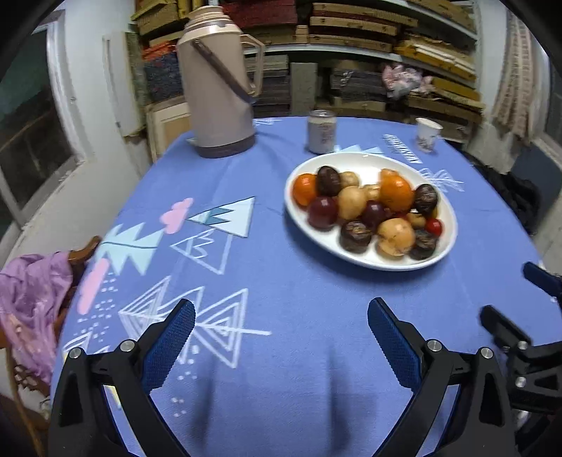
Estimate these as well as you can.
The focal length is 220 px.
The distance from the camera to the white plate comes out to 36.2cm.
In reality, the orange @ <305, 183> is 3.1cm wide.
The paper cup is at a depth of 41.1cm.
